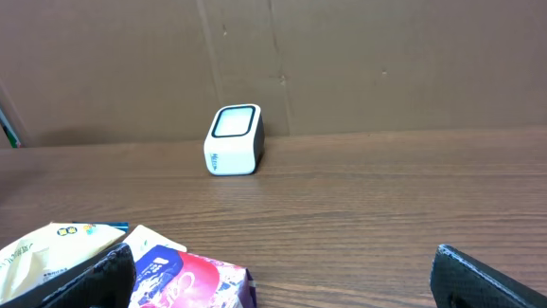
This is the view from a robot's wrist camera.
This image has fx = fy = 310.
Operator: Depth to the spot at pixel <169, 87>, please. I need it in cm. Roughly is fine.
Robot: Approximately 69 cm.
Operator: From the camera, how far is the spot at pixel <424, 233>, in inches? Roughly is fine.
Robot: Approximately 14 in.
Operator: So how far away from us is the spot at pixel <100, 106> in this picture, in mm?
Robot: Approximately 766 mm.
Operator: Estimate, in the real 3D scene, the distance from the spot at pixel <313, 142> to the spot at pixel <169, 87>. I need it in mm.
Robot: Approximately 344 mm.
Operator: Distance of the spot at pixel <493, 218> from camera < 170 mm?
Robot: No.
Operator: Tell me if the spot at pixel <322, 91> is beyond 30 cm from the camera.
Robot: Yes.
